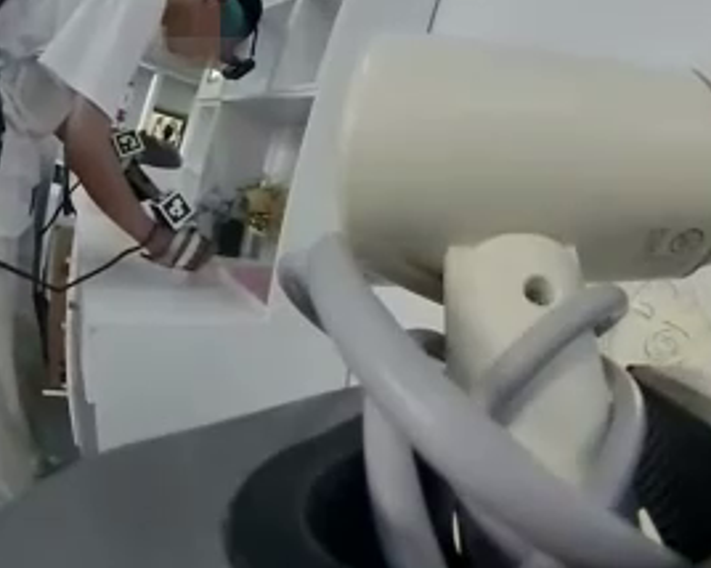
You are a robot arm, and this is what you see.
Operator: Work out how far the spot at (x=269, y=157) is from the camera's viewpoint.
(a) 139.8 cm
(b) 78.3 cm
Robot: (a) 139.8 cm
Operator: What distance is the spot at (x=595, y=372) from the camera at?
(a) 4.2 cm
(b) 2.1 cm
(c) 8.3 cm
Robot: (c) 8.3 cm
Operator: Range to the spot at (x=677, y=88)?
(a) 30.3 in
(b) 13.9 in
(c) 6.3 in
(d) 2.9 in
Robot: (d) 2.9 in
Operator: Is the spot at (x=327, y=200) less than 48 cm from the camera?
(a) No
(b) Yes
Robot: (a) No
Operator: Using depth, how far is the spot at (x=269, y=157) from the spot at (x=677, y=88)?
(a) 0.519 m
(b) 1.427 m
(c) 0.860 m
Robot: (b) 1.427 m
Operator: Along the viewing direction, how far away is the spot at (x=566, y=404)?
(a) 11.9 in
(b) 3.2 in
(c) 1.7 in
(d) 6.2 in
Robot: (b) 3.2 in
